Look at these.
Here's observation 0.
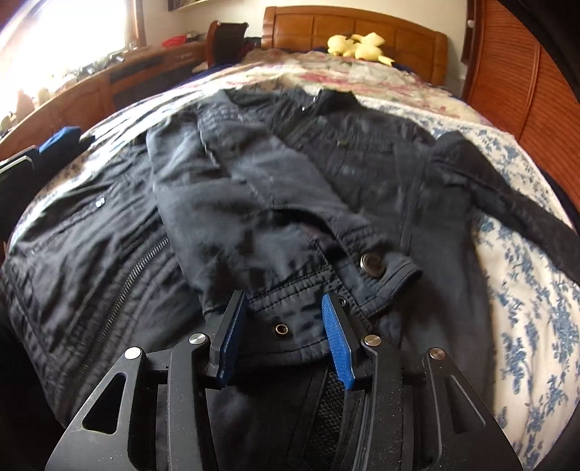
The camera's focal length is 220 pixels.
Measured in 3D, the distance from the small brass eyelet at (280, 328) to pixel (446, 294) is 12.1 cm.
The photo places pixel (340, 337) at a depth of 7.8 cm.
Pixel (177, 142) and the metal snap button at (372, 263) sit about 32.2 cm from each other.
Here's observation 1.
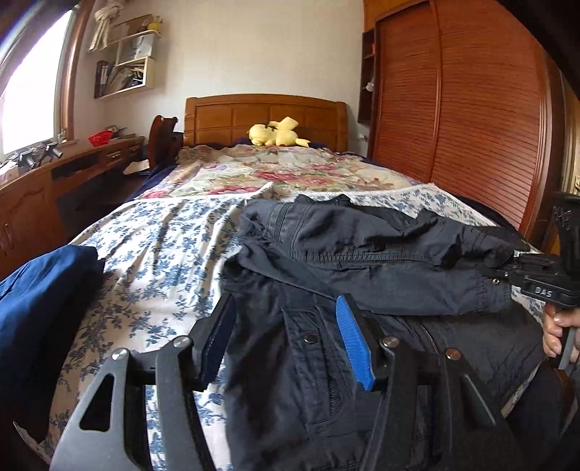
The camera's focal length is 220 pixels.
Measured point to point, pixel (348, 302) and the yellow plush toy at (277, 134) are 175.5 cm apart.
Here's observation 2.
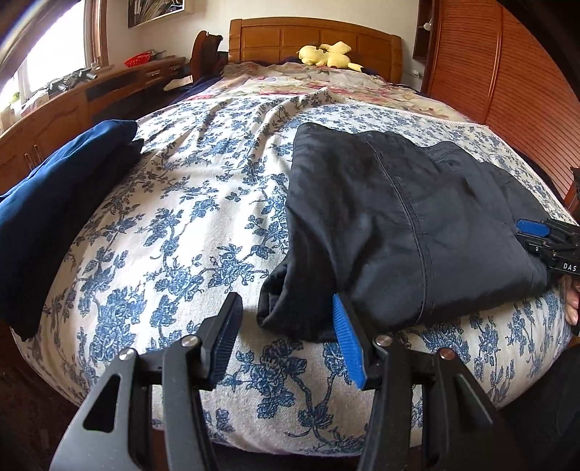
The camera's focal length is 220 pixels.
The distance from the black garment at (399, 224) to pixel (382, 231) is 1.8 cm.
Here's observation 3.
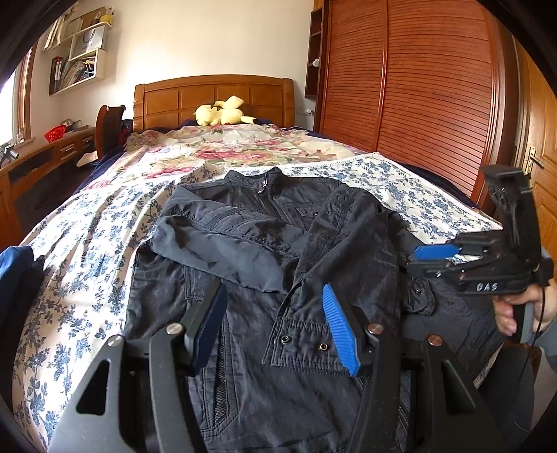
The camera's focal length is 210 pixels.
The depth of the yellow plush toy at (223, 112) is 147.3 cm.
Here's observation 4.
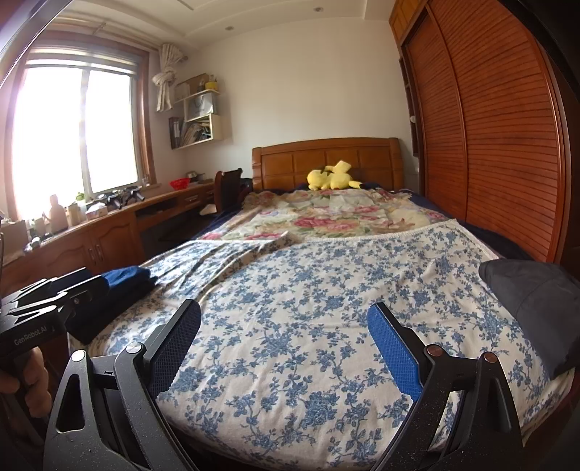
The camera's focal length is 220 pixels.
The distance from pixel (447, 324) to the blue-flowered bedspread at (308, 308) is 33.4 cm.
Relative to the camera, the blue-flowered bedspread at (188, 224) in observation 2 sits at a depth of 18.7 cm.
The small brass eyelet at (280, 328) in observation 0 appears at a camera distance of 10.6 cm.
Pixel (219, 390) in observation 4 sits 29.5 cm from the camera.
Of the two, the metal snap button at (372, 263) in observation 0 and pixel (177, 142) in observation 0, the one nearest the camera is the metal snap button at (372, 263) in observation 0.
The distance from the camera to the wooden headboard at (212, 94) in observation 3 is 150.7 cm.
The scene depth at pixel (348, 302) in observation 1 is 10.4 cm.
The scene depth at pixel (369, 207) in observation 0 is 19.7 cm.
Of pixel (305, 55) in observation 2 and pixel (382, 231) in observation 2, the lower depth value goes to pixel (382, 231) in observation 2.
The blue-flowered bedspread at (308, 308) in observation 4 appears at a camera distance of 52.1 cm.
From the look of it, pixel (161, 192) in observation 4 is 194.7 cm from the camera.
